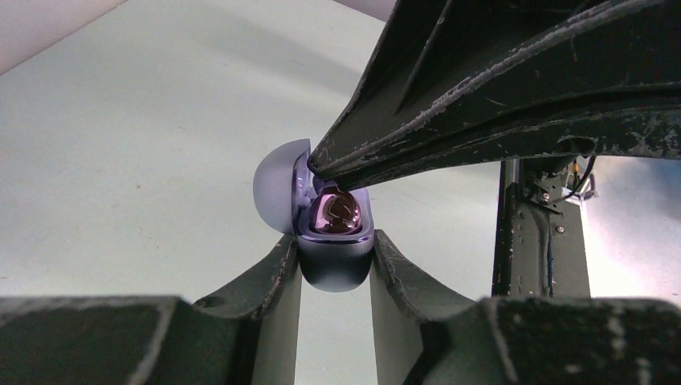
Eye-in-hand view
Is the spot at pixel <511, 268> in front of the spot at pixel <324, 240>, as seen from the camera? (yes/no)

no

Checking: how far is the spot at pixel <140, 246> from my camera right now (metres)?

0.374

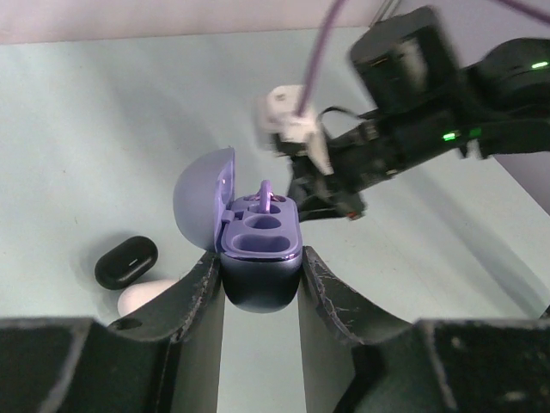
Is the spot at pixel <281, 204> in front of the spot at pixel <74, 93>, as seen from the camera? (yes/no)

yes

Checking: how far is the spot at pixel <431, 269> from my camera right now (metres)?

0.555

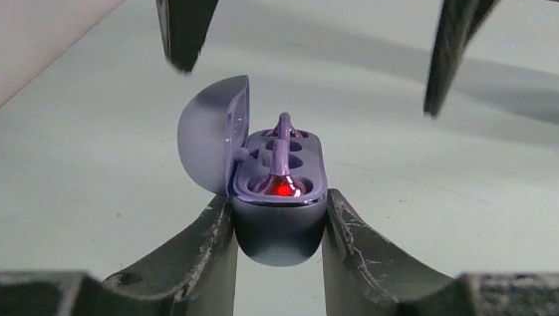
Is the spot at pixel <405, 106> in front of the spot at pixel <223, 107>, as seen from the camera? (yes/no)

no

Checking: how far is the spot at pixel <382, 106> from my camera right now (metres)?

0.534

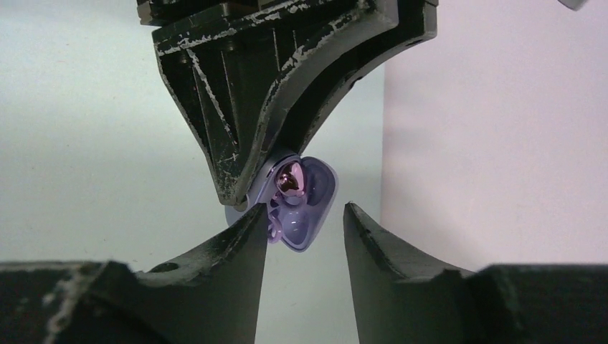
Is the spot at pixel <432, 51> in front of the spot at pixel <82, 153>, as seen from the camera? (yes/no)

no

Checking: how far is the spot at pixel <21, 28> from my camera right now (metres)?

0.297

